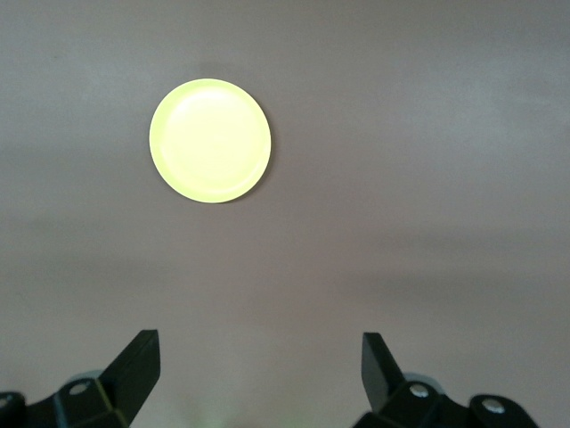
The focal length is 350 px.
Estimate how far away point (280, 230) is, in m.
0.56
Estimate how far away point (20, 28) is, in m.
0.51
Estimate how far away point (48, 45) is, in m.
0.51
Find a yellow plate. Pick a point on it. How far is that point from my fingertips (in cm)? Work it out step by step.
Where the fingertips would meet: pixel (264, 341), depth ≈ 16.4 cm
Yellow plate: pixel (210, 137), depth ≈ 53.2 cm
Ahead = object depth − fingertip depth = 53.2 − 16.4 = 36.8 cm
Right of the fingertips ≈ -10.7 cm
Down from the fingertips ≈ -17.9 cm
Distance = √(ahead² + right² + down²) = √(36.8² + (-10.7)² + (-17.9)²) = 42.3 cm
